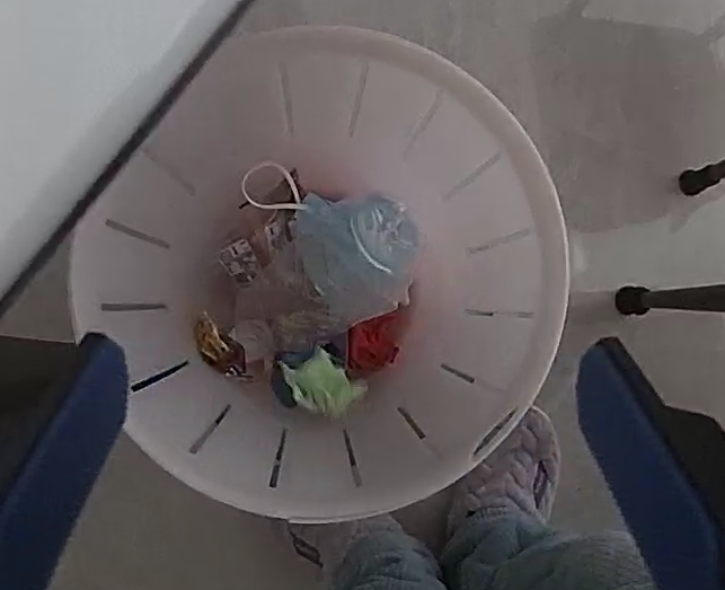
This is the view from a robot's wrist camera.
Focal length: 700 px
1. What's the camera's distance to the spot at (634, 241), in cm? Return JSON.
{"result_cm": 90.2}
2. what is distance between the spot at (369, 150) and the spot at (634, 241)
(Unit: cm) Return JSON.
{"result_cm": 60.9}
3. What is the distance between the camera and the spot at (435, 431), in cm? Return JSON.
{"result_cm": 39.8}
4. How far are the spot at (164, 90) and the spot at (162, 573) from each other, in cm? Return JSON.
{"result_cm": 81.7}
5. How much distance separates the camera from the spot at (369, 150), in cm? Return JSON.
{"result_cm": 41.8}
